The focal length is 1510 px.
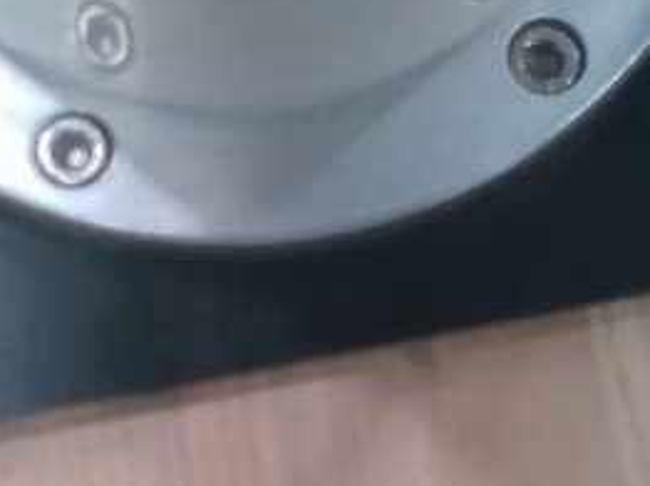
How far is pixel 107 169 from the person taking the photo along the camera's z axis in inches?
6.67

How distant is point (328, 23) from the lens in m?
0.155

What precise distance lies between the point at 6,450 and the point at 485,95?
0.229 ft

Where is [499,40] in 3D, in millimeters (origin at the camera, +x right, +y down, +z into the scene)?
(20, -23, 172)

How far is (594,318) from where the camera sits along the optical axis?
0.598 ft

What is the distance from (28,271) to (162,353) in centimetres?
1.9

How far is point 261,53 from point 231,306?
0.111 ft

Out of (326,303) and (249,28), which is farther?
(326,303)

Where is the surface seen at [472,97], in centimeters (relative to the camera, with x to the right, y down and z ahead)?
(1.7, -1.6, 17.0)

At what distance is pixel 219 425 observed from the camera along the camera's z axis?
180 millimetres

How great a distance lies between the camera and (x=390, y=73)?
0.554 feet

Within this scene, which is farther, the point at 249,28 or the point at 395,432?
the point at 395,432

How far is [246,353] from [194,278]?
11mm

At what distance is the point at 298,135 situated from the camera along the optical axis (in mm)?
169

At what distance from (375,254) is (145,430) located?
1.36 inches

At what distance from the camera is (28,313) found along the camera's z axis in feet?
0.581

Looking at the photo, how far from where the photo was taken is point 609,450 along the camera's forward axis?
0.180 metres

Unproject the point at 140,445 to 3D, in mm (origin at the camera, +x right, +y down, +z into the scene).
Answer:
(-22, 24, 179)

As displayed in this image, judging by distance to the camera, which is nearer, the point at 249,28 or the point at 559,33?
the point at 249,28

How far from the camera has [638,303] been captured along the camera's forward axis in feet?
0.599

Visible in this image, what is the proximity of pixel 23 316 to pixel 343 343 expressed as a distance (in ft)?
0.124
